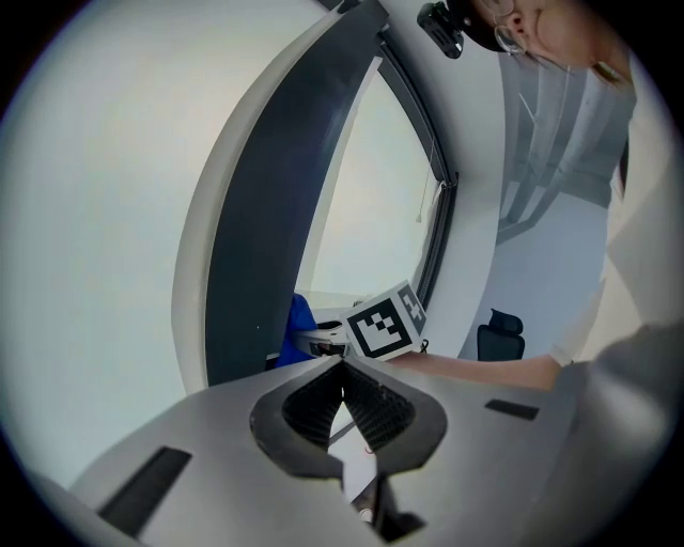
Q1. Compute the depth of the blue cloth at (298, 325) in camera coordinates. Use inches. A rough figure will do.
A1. It's roughly 10 inches from the lens.

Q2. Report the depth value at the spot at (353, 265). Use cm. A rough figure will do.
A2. I'd estimate 44 centimeters.

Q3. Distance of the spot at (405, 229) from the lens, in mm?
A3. Somewhere near 602 millimeters.

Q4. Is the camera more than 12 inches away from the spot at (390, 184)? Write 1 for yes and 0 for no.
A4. 1

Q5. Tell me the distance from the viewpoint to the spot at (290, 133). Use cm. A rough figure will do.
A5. 13 centimeters, roughly.

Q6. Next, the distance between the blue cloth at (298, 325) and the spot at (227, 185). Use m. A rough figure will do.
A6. About 0.21 meters, straight-line.

